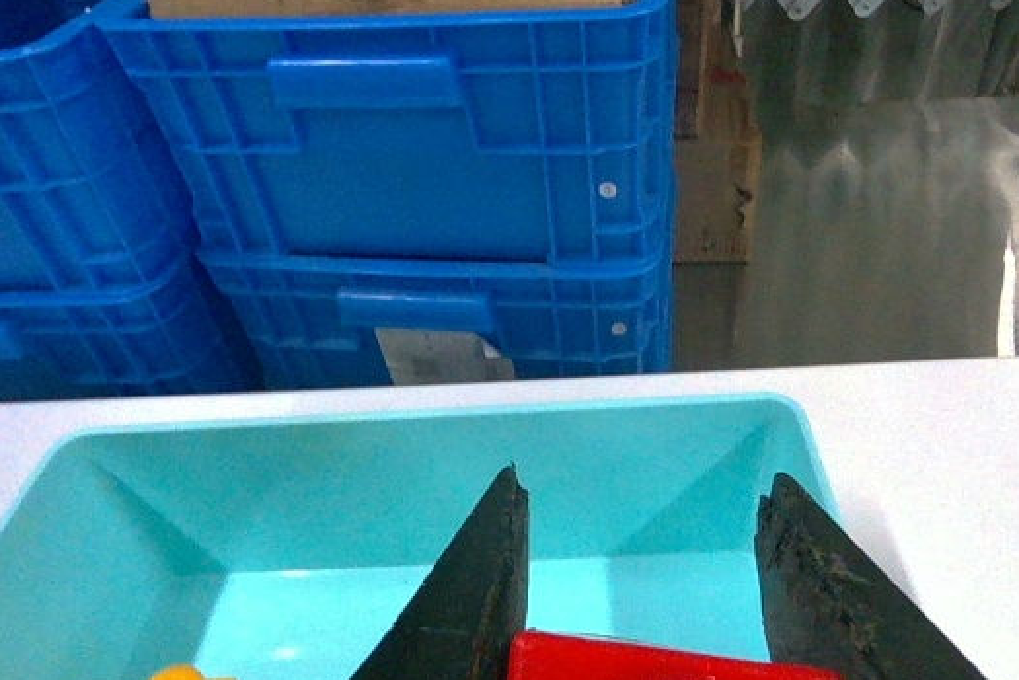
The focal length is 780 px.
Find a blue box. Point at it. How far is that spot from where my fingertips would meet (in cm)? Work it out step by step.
Where the fingertips would meet: pixel (639, 494), depth ≈ 10.1 cm
Blue box: pixel (478, 135), depth ≈ 44.2 cm
Ahead = object depth - fingertip depth = 44.2 - 10.1 = 34.1 cm
Right of the fingertips ≈ -6.1 cm
Down from the fingertips ≈ -12.7 cm
Distance = √(ahead² + right² + down²) = √(34.1² + (-6.1)² + (-12.7)²) = 36.9 cm
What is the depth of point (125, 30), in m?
0.42
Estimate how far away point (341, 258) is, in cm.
51.5
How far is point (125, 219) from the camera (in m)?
0.48
